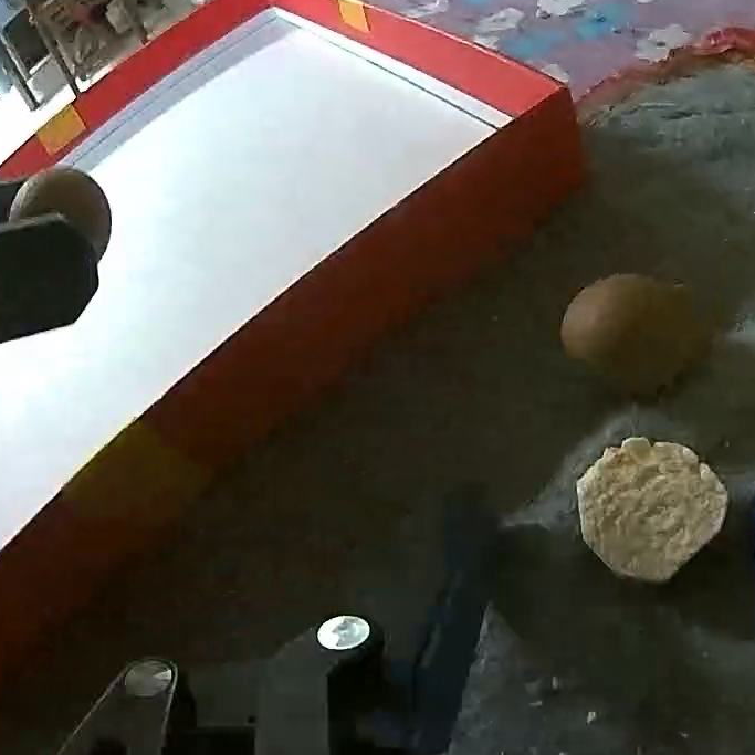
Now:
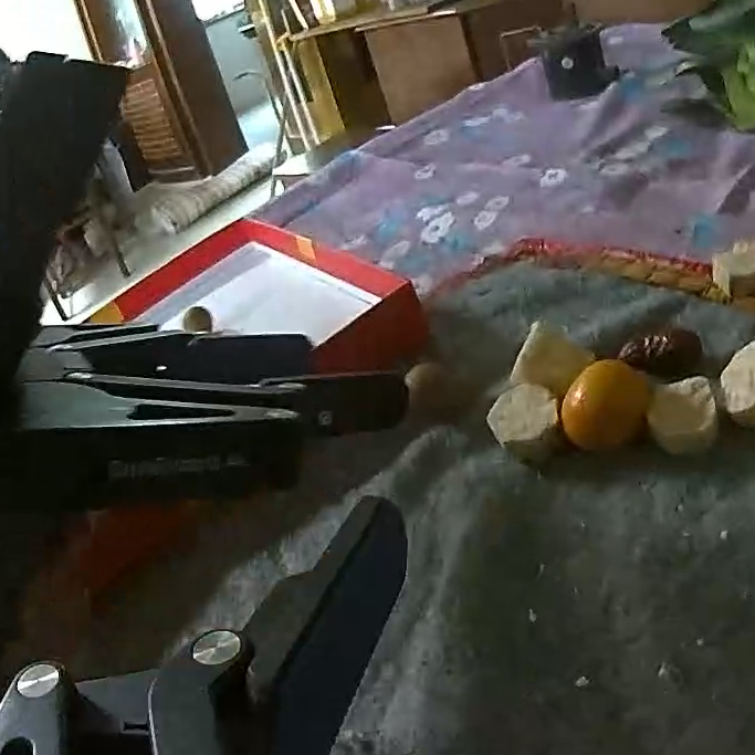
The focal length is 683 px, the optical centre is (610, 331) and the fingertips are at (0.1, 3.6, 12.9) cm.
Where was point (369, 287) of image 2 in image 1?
[477, 91]
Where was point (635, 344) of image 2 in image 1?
out of view
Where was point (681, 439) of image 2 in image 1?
out of view
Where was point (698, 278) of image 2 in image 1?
out of view
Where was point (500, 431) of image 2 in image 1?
out of view
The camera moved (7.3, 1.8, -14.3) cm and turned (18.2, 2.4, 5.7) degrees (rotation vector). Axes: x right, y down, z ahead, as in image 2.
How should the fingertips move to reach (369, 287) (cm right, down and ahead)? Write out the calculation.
Same point in image 1: (477, 91)
Lens distortion: too large to triangulate
Depth: about 34.9 cm
Right of the camera: about -12.9 cm
Down from the camera: about -2.3 cm
Offset = (right, down, depth) - fingertips = (-12.9, -2.3, 34.9) - (0.1, 3.6, 12.9) = (-13.0, -5.9, 22.0) cm
Between the fingers? no
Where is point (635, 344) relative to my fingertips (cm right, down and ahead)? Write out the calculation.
Same point in image 1: out of view, so can't triangulate
Depth: about 27.0 cm
Right of the camera = (x - centre x) * depth / focal length = (635 - 610) * 27.0 / 683 = 1.0 cm
Down from the camera = (y - centre y) * depth / focal length = (344 - 331) * 27.0 / 683 = 0.5 cm
Offset = (right, down, depth) - fingertips = (1.0, 0.5, 27.0) - (0.1, 3.6, 12.9) = (0.9, -3.1, 14.1) cm
Between the fingers? no
